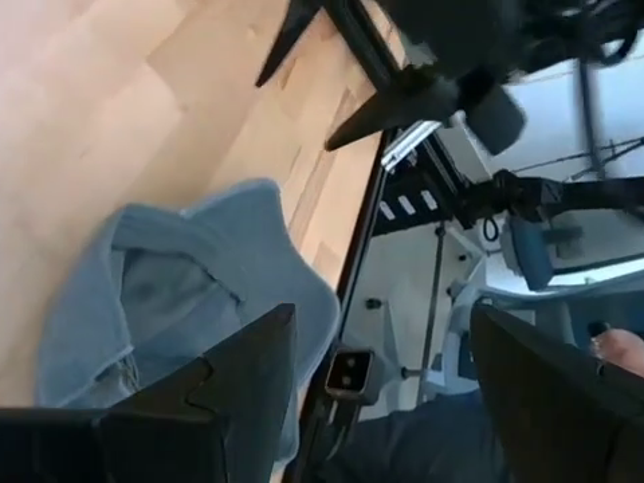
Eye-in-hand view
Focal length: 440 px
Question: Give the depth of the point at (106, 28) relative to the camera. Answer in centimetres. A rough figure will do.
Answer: Approximately 32 cm.

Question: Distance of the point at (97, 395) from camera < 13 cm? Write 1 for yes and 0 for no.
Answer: 0

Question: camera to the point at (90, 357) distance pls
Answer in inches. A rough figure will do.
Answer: Approximately 7 in.

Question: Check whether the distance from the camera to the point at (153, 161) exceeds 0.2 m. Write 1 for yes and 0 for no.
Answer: 1

